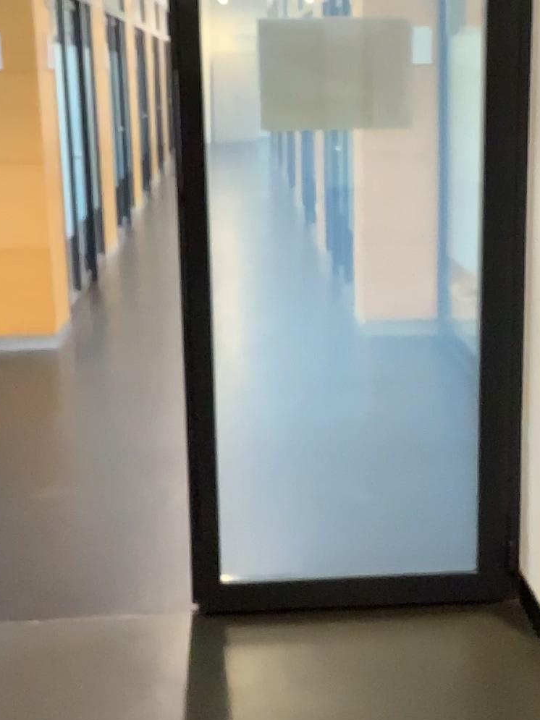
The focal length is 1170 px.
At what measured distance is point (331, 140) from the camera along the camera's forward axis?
315 cm

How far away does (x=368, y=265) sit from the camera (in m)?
3.22

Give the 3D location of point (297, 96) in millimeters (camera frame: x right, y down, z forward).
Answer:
(76, -713, 3130)

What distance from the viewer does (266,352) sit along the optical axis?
329cm

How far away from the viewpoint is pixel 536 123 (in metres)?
3.07

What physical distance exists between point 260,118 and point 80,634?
1.54m

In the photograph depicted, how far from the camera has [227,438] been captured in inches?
133

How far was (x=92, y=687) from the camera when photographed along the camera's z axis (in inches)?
121

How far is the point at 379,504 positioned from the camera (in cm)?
349

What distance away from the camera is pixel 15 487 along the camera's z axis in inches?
178

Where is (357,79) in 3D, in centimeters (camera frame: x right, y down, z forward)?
(24, -76, 312)

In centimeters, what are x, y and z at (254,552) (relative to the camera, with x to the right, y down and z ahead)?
(-4, 58, 355)

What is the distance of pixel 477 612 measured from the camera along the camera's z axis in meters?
3.44
